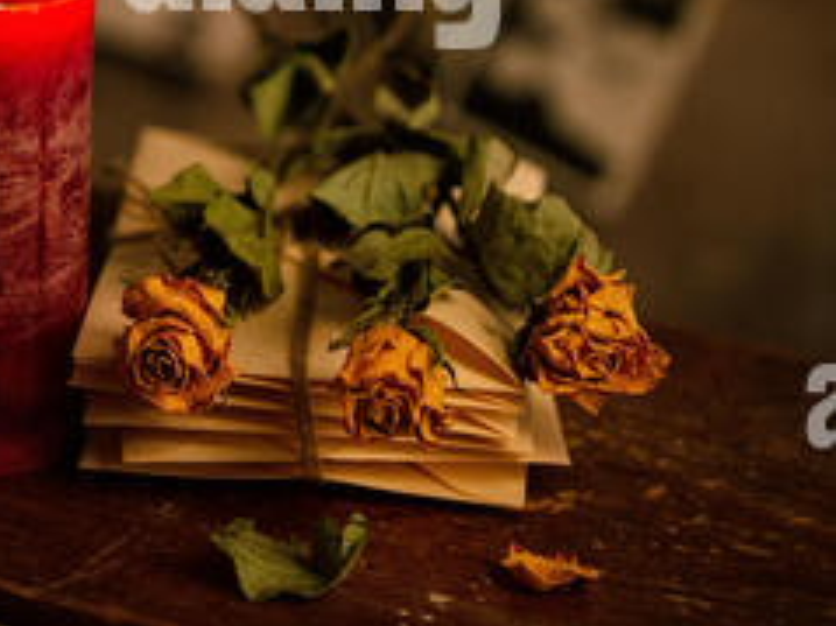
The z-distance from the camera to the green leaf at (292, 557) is 77.4 centimetres.
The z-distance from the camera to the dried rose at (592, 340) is 77.9 centimetres.
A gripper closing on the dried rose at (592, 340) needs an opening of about 4.1 centimetres.
